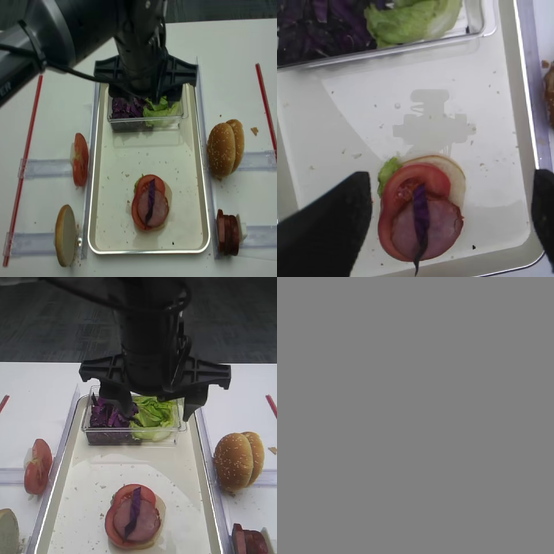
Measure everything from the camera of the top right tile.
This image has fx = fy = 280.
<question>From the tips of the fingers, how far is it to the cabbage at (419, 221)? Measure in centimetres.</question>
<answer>14.9 cm</answer>
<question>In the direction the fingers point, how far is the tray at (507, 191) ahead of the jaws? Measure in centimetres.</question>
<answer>15.1 cm</answer>
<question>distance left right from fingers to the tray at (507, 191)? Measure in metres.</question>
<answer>0.061 m right</answer>
